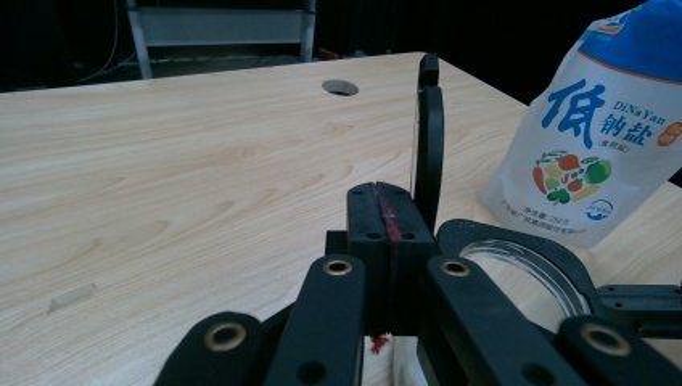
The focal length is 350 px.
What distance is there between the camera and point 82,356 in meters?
0.178

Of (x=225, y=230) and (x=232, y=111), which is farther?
(x=232, y=111)

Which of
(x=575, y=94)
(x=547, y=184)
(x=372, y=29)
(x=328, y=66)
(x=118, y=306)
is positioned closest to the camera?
(x=118, y=306)

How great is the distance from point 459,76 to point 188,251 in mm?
500

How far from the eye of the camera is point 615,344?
0.175 feet

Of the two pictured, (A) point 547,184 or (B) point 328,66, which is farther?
(B) point 328,66

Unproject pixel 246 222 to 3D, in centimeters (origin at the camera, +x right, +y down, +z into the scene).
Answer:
(-7.2, 2.1, 26.3)

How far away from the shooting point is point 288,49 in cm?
172.4

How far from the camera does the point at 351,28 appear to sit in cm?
157.5

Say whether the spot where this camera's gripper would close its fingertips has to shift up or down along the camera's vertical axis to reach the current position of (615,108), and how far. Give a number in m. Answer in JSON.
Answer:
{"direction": "up", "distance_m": 0.061}

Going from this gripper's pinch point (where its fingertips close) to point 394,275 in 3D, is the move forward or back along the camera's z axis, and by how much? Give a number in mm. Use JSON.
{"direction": "back", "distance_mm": 33}

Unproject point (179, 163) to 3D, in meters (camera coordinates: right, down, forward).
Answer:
(-0.143, -0.028, 0.302)

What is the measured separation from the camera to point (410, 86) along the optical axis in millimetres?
505

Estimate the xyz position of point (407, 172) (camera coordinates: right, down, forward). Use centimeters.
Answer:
(6.4, -2.2, 34.2)

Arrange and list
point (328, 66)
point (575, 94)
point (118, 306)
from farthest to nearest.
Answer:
point (328, 66) > point (575, 94) > point (118, 306)

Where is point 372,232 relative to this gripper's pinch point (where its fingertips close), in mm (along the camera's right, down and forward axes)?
(-2, 3, -29)

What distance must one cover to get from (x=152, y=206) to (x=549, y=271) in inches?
10.34

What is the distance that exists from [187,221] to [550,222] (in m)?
0.281

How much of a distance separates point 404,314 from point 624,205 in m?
0.264

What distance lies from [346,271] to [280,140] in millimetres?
296

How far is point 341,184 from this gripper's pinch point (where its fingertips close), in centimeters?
20.2

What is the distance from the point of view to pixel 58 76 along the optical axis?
1.210 meters

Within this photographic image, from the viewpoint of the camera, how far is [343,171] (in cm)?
32.9

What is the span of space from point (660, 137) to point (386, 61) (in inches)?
16.12

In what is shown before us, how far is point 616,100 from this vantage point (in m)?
0.216

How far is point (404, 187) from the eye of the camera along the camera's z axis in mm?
324

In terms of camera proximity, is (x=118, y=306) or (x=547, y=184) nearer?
(x=118, y=306)
